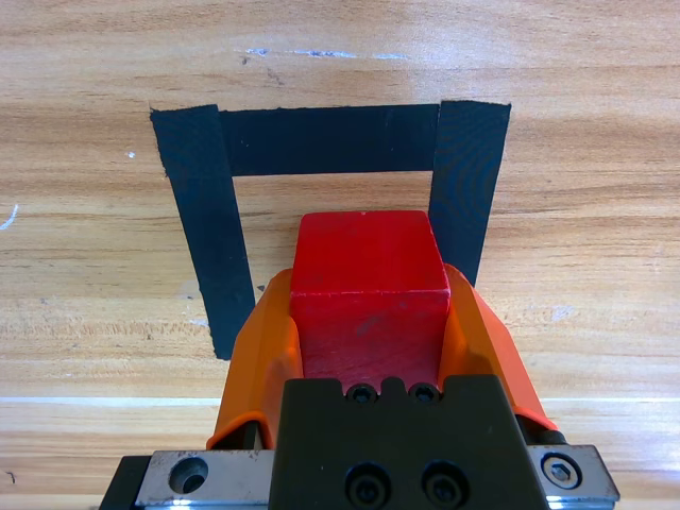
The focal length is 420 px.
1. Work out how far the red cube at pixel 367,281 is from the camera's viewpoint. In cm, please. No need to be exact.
11 cm, roughly.
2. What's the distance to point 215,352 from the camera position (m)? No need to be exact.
Maybe 0.18 m.
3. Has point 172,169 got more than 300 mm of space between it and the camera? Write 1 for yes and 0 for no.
0
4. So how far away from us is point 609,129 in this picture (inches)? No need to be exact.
Approximately 5 in.
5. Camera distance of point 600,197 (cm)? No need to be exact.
About 13 cm.
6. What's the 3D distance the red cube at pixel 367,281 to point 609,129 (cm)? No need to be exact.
roughly 8 cm
